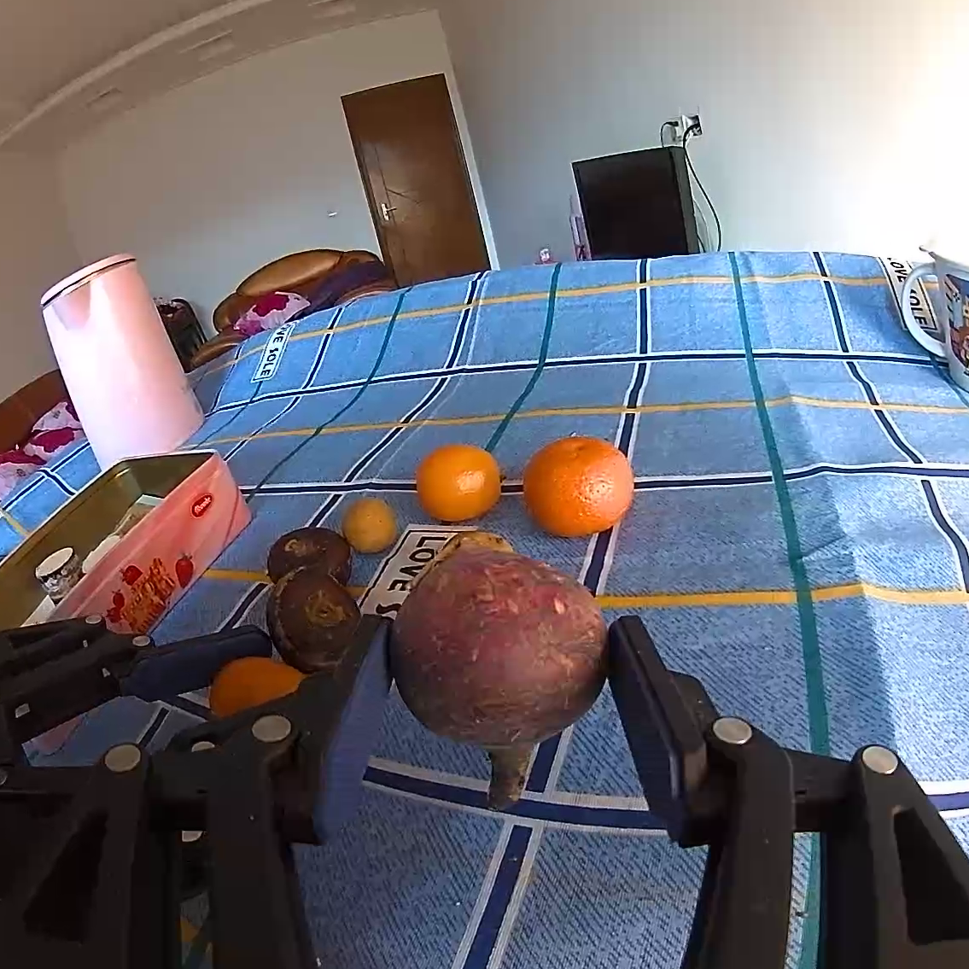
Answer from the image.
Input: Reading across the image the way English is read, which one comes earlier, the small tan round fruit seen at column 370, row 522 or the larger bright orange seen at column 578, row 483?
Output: the small tan round fruit
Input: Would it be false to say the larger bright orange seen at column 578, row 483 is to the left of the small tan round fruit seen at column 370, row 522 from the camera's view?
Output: yes
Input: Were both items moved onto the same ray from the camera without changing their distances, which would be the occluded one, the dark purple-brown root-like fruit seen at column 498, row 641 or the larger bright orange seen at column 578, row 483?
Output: the larger bright orange
